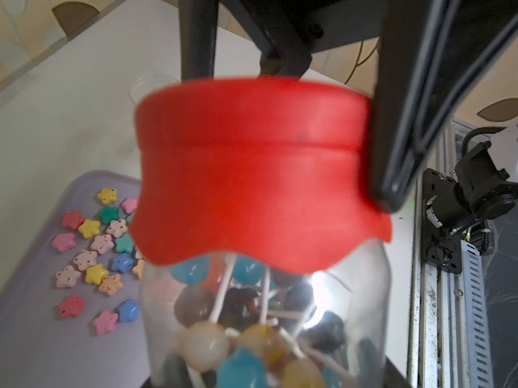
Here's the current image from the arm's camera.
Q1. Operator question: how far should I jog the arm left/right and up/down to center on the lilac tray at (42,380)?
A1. Lining the jaws up with the lilac tray requires a translation of 23.9 cm left and 16.1 cm down.

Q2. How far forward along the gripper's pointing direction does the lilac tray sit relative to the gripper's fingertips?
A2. In the gripper's forward direction, the gap from the tips to the lilac tray measures 9.1 cm.

